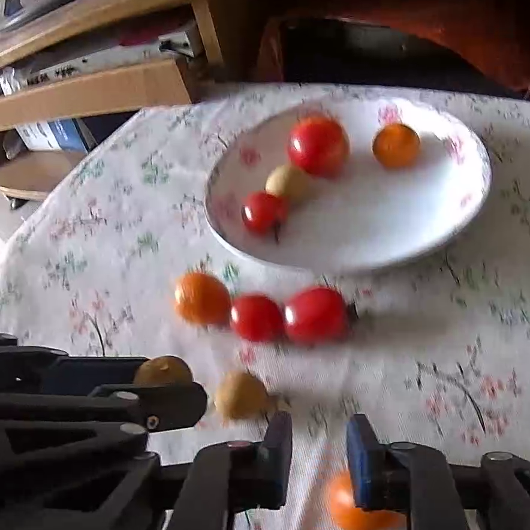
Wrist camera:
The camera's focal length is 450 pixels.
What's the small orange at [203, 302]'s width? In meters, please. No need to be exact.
0.03 meters
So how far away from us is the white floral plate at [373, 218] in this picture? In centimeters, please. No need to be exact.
28 centimeters
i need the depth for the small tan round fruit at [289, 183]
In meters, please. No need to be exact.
0.28 meters
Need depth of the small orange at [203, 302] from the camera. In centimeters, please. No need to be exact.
24 centimeters
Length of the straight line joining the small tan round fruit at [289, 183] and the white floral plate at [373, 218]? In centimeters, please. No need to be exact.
6 centimeters
